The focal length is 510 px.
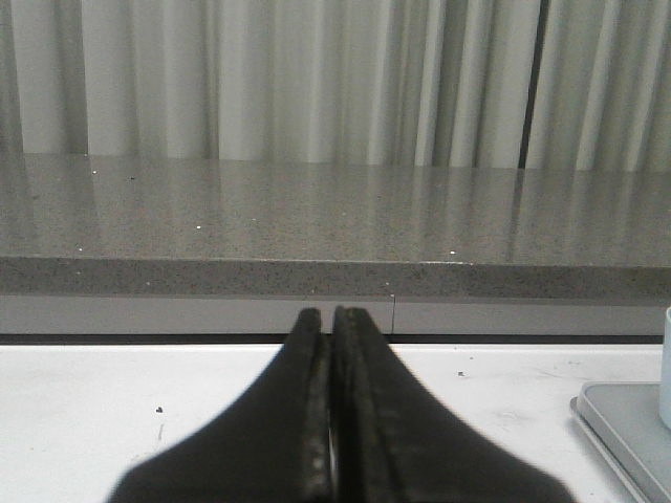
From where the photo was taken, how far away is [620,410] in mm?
397

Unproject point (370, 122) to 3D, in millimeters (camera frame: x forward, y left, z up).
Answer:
(1135, -76, 235)

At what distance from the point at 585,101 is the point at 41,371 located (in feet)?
3.769

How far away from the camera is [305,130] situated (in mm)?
1134

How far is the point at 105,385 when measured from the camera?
0.470 metres

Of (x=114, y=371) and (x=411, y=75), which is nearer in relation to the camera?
(x=114, y=371)

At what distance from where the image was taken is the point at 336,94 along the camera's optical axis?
112.8 cm

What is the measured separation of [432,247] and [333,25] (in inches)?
26.76

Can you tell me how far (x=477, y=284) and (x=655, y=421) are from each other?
0.201 meters

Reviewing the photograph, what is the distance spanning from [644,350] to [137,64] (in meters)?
1.027

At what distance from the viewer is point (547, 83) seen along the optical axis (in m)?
1.139

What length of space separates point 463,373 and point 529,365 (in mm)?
75

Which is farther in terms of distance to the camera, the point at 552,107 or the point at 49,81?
the point at 552,107

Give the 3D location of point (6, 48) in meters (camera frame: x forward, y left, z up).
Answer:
(1.045, 0.666, 0.363)

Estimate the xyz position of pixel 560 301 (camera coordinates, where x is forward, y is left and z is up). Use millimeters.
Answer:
(560, -242, -79)

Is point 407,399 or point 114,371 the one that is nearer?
point 407,399

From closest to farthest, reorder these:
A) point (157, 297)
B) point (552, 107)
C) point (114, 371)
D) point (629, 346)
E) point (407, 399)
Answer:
point (407, 399)
point (114, 371)
point (157, 297)
point (629, 346)
point (552, 107)

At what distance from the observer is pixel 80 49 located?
107.2 centimetres

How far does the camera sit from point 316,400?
8.1 cm

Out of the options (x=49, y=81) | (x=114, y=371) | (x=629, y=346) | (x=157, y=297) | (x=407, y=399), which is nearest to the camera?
(x=407, y=399)

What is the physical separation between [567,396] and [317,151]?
77.8 cm

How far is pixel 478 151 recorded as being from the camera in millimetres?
1195

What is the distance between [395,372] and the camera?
0.088m
